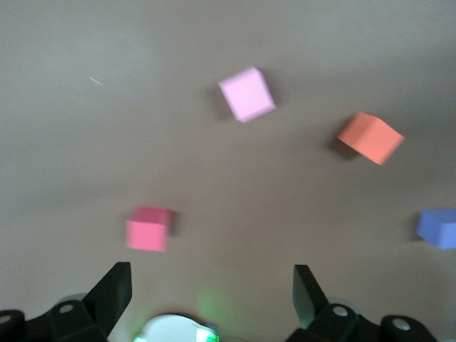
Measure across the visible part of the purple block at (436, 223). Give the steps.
Physical size ≈ 7.8 cm
Edges: (436, 209), (436, 246)
Apparent size = 246 − 209 = 37 px
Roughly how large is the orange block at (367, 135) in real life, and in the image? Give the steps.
Physical size ≈ 8.8 cm
Edges: (350, 122), (391, 153)
Apparent size = √((391 − 350)² + (153 − 122)²) = 51 px
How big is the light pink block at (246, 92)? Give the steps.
Physical size ≈ 6.9 cm
Edges: (238, 74), (257, 115)
Apparent size = √((257 − 238)² + (115 − 74)²) = 45 px
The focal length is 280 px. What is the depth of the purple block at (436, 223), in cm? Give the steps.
Distance from the camera = focal length × physical size ÷ apparent size = 280 × 7.8 ÷ 37 = 59.0 cm
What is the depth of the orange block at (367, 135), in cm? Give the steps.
Distance from the camera = focal length × physical size ÷ apparent size = 280 × 8.8 ÷ 51 = 48.3 cm
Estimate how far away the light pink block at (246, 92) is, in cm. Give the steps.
Distance from the camera = focal length × physical size ÷ apparent size = 280 × 6.9 ÷ 45 = 42.9 cm
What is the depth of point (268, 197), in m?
0.557
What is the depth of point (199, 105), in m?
0.483
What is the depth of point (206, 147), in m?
0.511
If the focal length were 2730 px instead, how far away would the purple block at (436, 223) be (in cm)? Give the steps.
Distance from the camera = focal length × physical size ÷ apparent size = 2730 × 7.8 ÷ 37 = 575.5 cm
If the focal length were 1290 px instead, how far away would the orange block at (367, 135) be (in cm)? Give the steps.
Distance from the camera = focal length × physical size ÷ apparent size = 1290 × 8.8 ÷ 51 = 222.6 cm
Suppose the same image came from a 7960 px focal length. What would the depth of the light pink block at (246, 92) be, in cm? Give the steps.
Distance from the camera = focal length × physical size ÷ apparent size = 7960 × 6.9 ÷ 45 = 1220.5 cm
